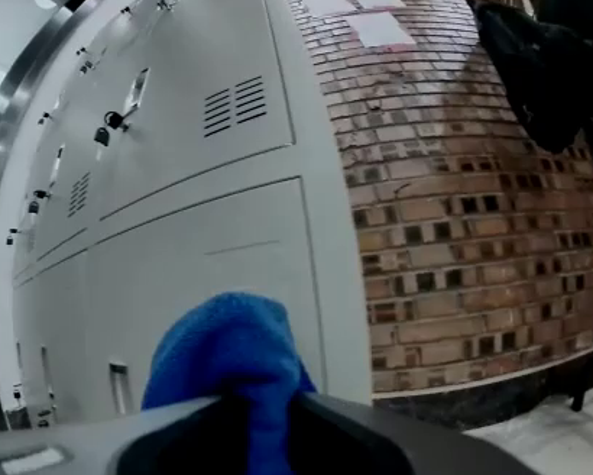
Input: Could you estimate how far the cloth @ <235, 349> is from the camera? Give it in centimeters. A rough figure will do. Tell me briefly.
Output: The camera is separated from the cloth @ <235, 349> by 8 cm.
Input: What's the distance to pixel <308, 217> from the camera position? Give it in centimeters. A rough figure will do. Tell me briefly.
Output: The camera is separated from pixel <308, 217> by 16 cm.
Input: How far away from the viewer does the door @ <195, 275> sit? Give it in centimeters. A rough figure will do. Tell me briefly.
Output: The estimated depth of the door @ <195, 275> from the camera is 17 cm.
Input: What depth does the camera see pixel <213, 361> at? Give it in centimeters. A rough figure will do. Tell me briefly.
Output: From the lens, pixel <213, 361> is about 7 cm away.
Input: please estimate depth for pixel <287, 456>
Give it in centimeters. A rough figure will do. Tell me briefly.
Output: Along the camera's viewing axis, pixel <287, 456> is 7 cm out.
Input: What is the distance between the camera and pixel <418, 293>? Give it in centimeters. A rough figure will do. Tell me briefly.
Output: The distance from the camera to pixel <418, 293> is 51 cm.
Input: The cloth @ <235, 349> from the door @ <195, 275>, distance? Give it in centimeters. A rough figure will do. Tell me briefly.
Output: Straight-line distance, the cloth @ <235, 349> to the door @ <195, 275>: 11 cm.
